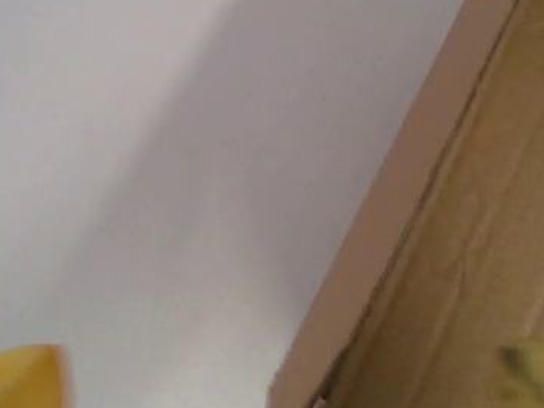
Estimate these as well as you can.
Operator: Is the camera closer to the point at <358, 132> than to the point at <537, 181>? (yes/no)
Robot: no
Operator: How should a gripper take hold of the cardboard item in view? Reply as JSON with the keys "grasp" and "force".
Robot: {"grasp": "pinch the upright edge between the fingers", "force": "gentle, to avoid crushing it"}
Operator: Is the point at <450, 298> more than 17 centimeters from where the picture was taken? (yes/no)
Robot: no
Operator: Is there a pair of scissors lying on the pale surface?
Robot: No, there isn't.
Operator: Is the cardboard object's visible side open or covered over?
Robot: It is open, with its inner surface showing.
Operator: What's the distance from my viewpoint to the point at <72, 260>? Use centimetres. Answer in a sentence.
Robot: The point at <72, 260> has a depth from the camera of 24.8 centimeters.
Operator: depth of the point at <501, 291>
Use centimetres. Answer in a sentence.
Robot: The depth of the point at <501, 291> is 13.8 centimeters.
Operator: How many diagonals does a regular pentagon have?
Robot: Five diagonals
